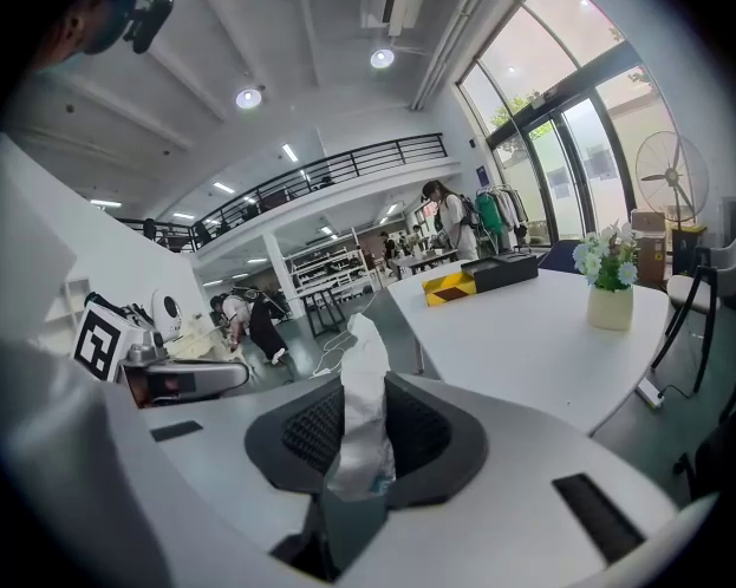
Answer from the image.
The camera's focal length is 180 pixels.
Who's closer to the camera, pixel column 510, row 307 or pixel column 431, row 144?
[a] pixel column 431, row 144
[b] pixel column 510, row 307
=> [b]
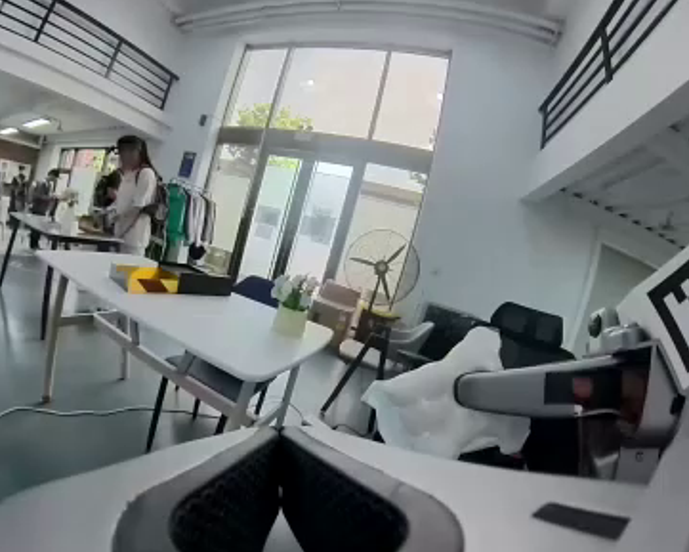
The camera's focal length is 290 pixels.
Who's closer to the camera, pixel column 291, row 146 or pixel column 493, row 128?
[a] pixel column 493, row 128
[b] pixel column 291, row 146
=> [a]
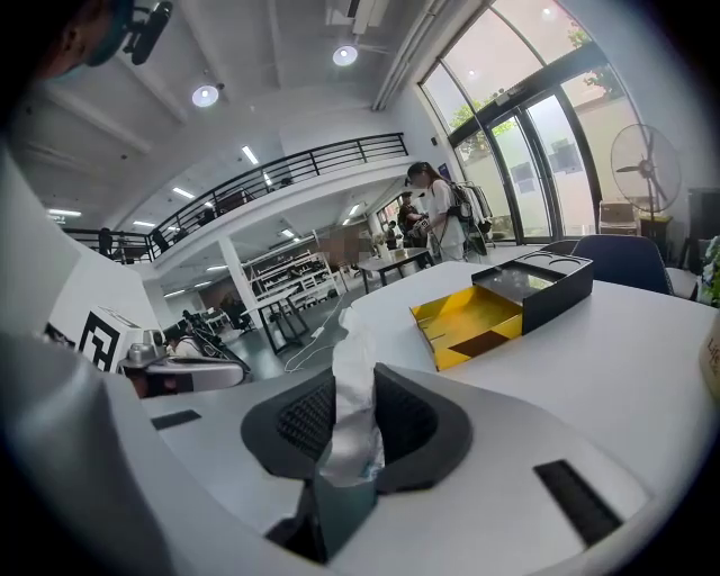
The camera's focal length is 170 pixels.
Who's closer to the camera, pixel column 437, row 313 or pixel column 510, row 351?
[a] pixel column 437, row 313
[b] pixel column 510, row 351
=> [b]
